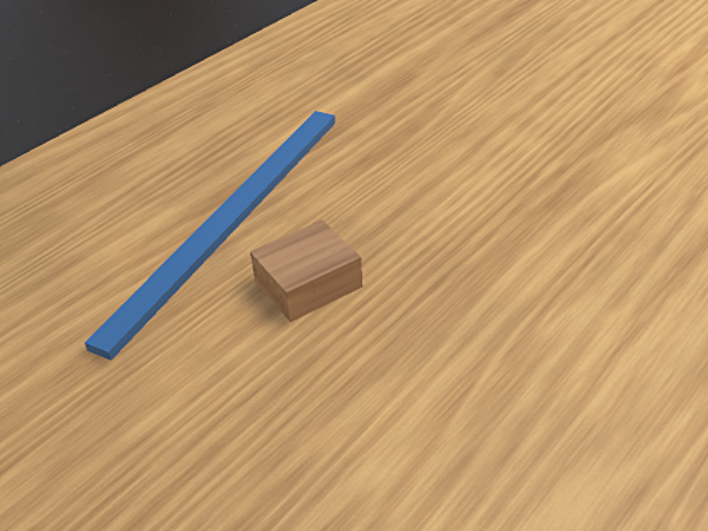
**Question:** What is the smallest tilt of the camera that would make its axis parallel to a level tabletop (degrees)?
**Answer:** 42°

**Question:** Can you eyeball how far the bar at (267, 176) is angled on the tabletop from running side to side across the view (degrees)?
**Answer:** 63°

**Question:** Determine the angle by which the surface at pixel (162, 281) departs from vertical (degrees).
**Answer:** 89°

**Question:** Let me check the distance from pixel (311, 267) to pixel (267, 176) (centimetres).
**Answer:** 8 cm

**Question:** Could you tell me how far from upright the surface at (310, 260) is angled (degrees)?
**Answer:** 90°

